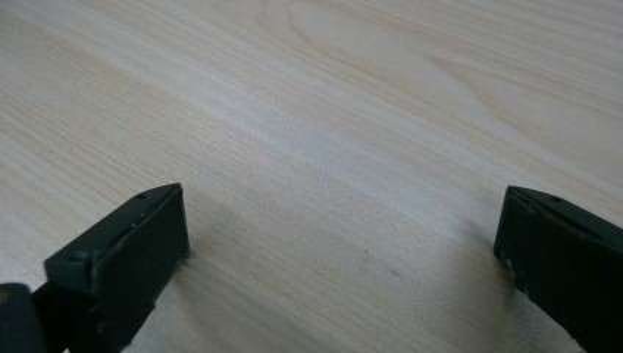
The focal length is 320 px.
### The point at (310,183) — depth, in centimeters? Leave out the unit.
10.8

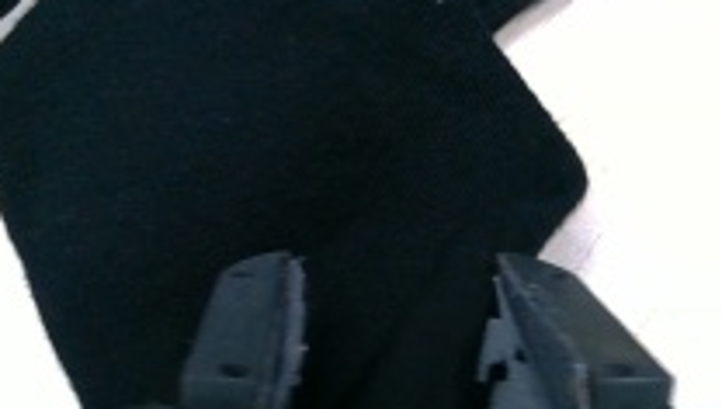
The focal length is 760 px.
### The point at (411,5) — depth, in centimeters? Leave out the unit.
12.6

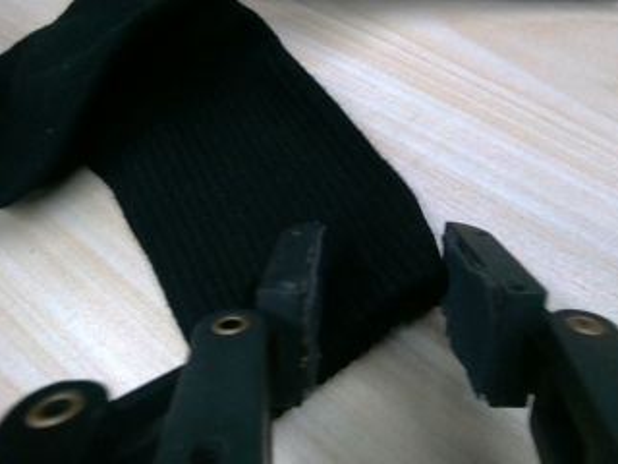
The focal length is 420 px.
### The point at (466,203) — depth, in centimeters? Leave out the unit.
11.8

